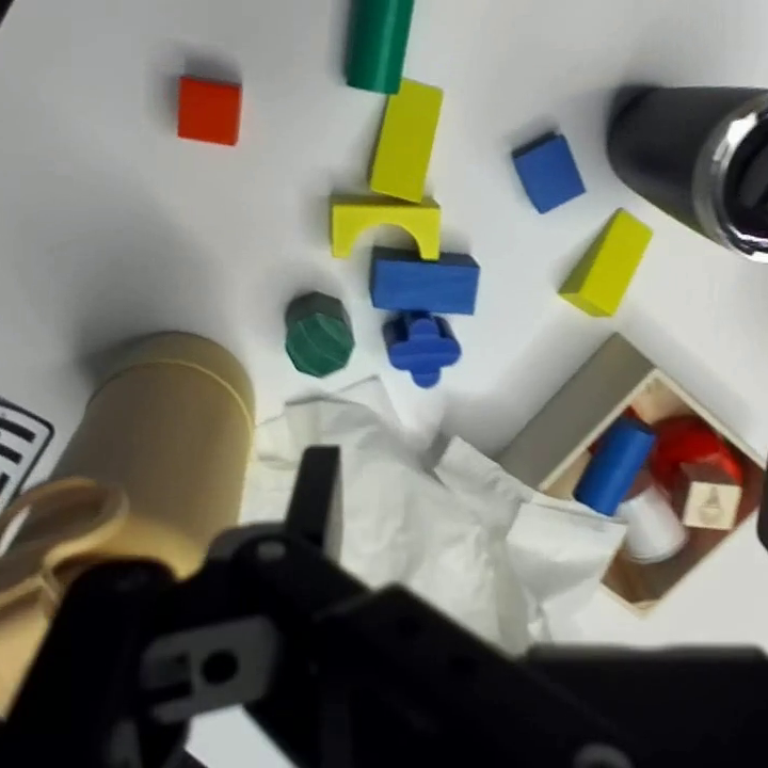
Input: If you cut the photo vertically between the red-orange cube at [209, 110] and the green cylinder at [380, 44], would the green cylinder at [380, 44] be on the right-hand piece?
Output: yes
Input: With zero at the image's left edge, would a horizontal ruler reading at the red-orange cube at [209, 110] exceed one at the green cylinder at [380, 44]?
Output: no
